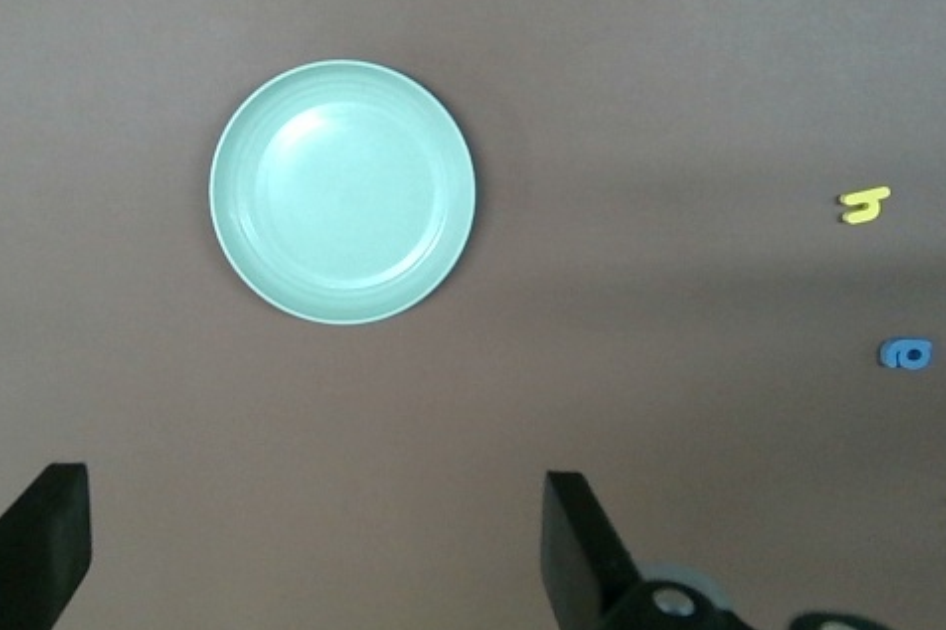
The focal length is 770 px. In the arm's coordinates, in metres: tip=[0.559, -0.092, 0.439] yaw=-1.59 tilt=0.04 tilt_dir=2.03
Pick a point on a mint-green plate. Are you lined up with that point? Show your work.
Mint-green plate: at (340, 173)
Going straight down, the gripper lands at: (374, 236)
Error right in the picture ≈ -0.025 m
Error up in the picture ≈ 0.049 m
Picture right, in the arm's axes = (cos(yaw), sin(yaw)) = (cos(-1.59), sin(-1.59)) = (-0.019, -1.000)
Picture up, in the arm's axes = (-sin(yaw), cos(yaw)) = (1.000, -0.019)
Move = error right × picture right + error up × picture up = -0.025 × (-0.019, -1.000) + 0.049 × (1.000, -0.019) = (0.049, 0.024) m
Target = tip + move = (0.559, -0.092) + (0.049, 0.024) = (0.608, -0.068) m
Length of the move = √(0.049² + 0.024²) = 0.055 m
Lined up (within 0.02 m)? 0.055 ≥ 0.02, so no
